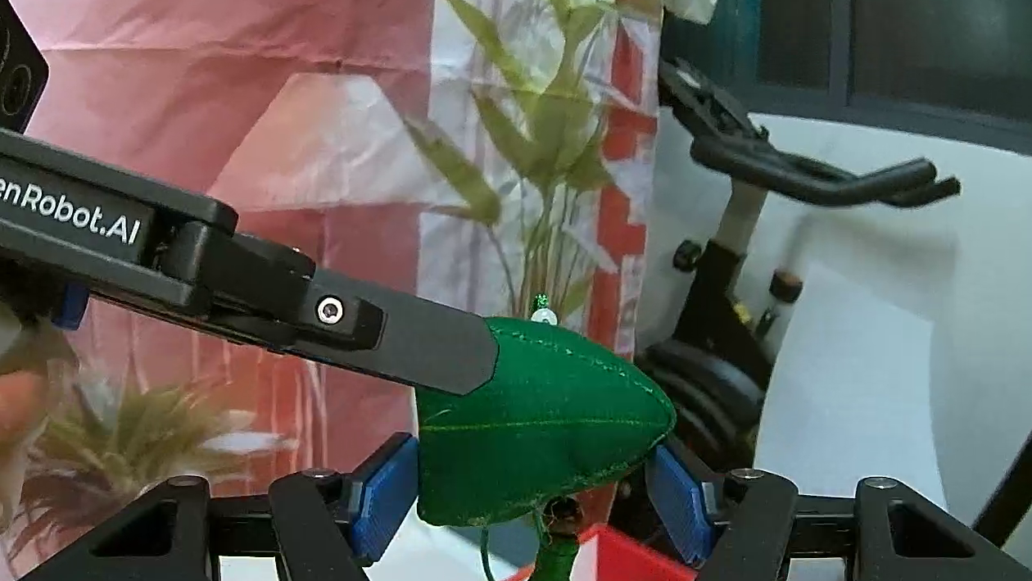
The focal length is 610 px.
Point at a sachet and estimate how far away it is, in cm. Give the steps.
Location: (538, 433)
Opposite edges: (417, 423), (675, 419)
Apparent size = sqrt((675 - 417)**2 + (423 - 419)**2) = 258 px
True size ~ 5.7 cm
Depth = focal length * true size / apparent size = 610 * 5.7 / 258 = 13.5 cm
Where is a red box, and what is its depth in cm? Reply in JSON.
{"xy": [636, 572], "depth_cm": 39.1}
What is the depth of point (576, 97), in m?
0.723
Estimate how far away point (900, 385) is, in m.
0.873
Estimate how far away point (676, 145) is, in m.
1.028
